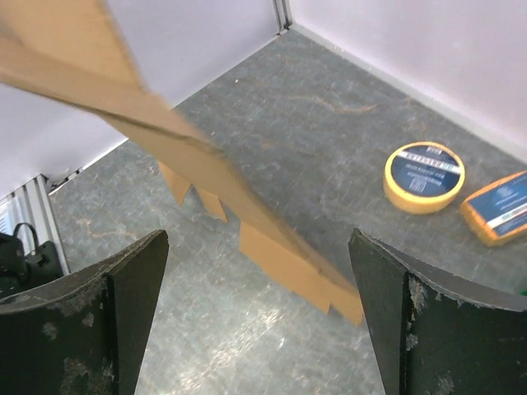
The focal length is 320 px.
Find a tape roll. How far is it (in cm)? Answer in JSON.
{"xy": [423, 177], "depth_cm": 46.6}
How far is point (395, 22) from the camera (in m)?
0.56
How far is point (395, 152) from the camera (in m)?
0.50
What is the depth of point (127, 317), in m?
0.10
